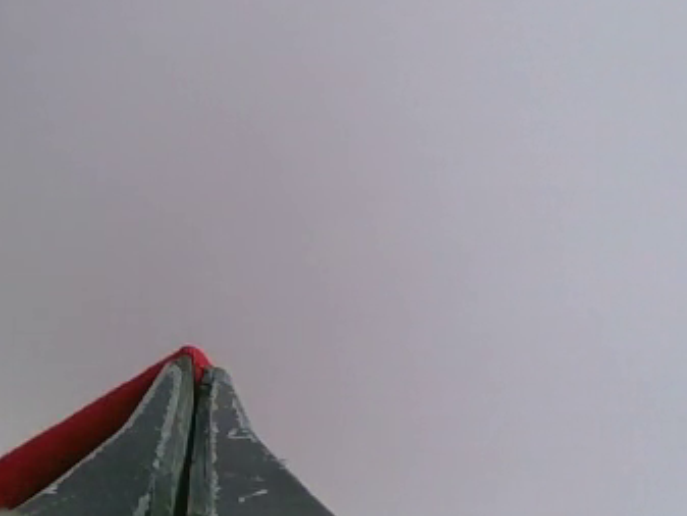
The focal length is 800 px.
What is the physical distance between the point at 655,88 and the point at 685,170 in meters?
0.078

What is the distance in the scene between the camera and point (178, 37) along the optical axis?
1.533 ft

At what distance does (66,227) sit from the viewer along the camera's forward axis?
0.554 meters

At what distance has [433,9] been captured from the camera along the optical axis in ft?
1.574

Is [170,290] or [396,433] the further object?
[396,433]

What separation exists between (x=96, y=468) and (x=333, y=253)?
0.514m

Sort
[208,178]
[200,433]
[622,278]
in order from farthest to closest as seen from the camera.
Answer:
[622,278]
[208,178]
[200,433]

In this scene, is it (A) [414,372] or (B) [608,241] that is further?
(A) [414,372]

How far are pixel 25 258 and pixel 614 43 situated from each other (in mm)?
421

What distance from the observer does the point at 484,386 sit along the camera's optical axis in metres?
0.739

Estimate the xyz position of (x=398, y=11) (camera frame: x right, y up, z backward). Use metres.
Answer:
(0.030, 0.143, -0.477)

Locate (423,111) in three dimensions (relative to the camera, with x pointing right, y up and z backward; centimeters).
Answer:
(4.9, 9.3, -52.6)

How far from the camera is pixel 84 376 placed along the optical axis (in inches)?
26.23

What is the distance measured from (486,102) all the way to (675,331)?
30.6 centimetres

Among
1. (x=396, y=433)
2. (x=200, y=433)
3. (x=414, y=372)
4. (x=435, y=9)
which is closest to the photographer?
(x=200, y=433)

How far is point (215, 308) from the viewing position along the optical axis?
629 millimetres

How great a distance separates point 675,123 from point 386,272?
219 mm

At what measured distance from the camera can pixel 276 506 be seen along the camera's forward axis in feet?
0.266

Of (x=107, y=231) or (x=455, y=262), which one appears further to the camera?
(x=455, y=262)

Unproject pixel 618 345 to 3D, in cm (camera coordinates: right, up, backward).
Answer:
(23.3, -7.6, -71.7)

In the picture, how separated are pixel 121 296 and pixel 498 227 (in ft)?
0.949

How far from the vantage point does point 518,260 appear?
62.9 centimetres

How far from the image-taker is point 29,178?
0.520 meters
